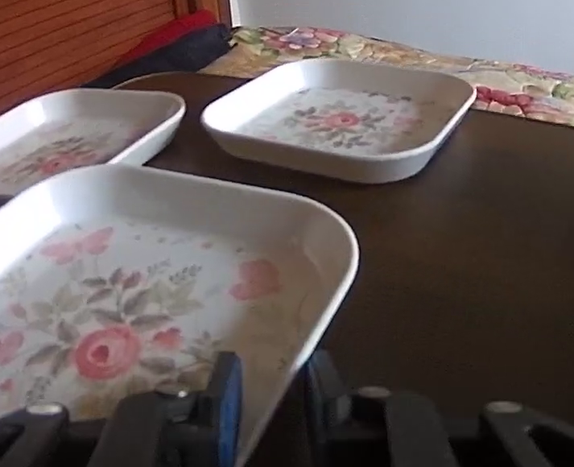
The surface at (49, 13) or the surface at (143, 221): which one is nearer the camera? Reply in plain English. Measured from the camera, the closer of the surface at (49, 13) and the surface at (143, 221) is the surface at (143, 221).
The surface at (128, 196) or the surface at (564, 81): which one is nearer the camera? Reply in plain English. Measured from the camera, the closer of the surface at (128, 196) and the surface at (564, 81) is the surface at (128, 196).
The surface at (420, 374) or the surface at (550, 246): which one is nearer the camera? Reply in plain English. Measured from the camera, the closer of the surface at (420, 374) and the surface at (550, 246) is the surface at (420, 374).
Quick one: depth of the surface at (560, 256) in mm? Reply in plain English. The depth at the surface at (560, 256) is 253 mm.
